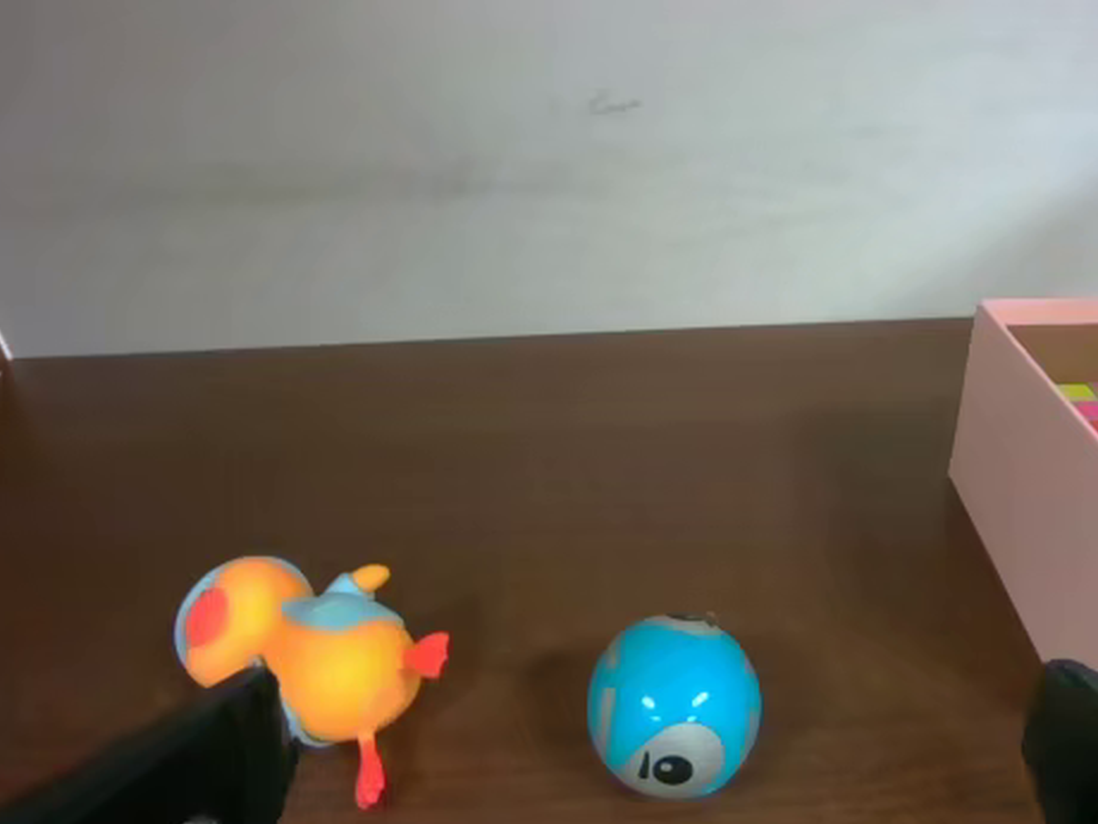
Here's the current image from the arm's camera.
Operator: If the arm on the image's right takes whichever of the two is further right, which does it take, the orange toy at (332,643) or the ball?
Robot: the ball
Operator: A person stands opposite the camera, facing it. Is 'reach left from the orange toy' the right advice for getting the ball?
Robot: yes
